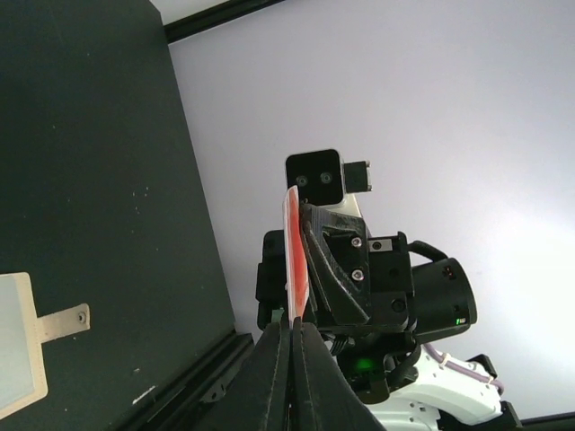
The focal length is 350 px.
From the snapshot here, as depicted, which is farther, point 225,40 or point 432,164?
point 225,40

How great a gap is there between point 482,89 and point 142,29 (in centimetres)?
68.6

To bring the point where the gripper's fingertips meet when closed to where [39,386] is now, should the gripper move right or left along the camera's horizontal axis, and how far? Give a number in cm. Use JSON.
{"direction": "left", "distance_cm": 20.3}

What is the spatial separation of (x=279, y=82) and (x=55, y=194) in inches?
22.36

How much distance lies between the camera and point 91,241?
38.7 centimetres

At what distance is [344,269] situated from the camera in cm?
20.1

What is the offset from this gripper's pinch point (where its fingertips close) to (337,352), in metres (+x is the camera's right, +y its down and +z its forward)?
(0.037, 0.071, 0.177)

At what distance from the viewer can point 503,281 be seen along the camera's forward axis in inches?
28.00

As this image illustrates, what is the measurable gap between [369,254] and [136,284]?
0.330m

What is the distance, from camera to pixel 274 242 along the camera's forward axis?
0.800ft

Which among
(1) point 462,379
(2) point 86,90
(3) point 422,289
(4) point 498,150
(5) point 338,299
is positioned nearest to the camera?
(5) point 338,299

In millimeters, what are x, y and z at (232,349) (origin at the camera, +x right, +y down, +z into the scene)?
(-108, 254, 680)

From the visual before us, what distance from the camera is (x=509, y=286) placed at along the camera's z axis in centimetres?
71.0

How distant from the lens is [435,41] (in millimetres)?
741

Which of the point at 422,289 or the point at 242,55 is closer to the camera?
the point at 422,289

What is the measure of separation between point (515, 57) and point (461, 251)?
0.413m

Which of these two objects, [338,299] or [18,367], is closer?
[338,299]

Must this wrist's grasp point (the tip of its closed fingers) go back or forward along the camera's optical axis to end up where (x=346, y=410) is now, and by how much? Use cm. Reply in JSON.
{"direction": "back", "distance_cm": 4.2}

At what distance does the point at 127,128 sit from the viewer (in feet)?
1.705

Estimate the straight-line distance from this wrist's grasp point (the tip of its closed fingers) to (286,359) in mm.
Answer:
25

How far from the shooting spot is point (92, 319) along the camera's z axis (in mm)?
360

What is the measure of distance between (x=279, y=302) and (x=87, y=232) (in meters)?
0.263

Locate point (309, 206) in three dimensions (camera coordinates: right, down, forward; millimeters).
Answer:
(10, -5, 165)

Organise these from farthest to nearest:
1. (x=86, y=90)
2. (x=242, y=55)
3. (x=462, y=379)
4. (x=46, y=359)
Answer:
(x=242, y=55), (x=86, y=90), (x=462, y=379), (x=46, y=359)

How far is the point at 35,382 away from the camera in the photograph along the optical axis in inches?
11.08

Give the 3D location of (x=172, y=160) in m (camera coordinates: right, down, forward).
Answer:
(-0.210, -0.105, 0.638)

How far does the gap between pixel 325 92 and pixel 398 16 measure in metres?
0.222
